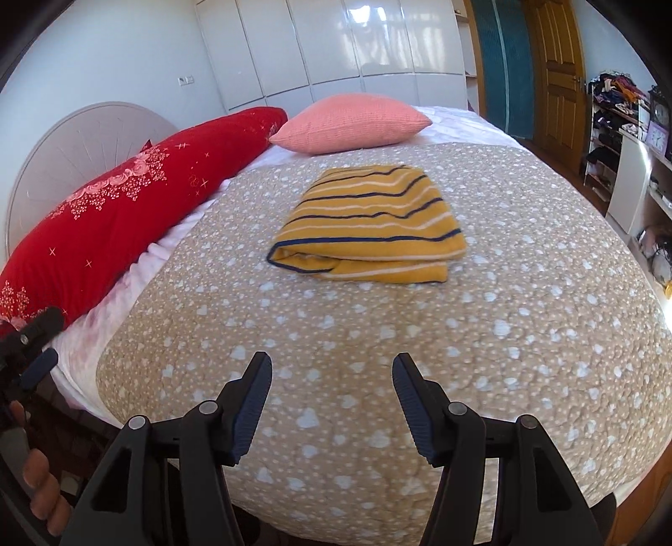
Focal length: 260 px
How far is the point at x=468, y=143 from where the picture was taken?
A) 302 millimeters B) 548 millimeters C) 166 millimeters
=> B) 548 millimeters
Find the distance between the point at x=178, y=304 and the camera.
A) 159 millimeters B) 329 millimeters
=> B) 329 millimeters
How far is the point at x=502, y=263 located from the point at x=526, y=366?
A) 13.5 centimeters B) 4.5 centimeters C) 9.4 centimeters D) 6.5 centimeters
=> A) 13.5 centimeters
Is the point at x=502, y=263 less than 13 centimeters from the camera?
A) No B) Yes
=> A) No
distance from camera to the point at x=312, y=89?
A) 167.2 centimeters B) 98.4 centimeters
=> A) 167.2 centimeters
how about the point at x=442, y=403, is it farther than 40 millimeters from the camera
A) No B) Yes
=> B) Yes
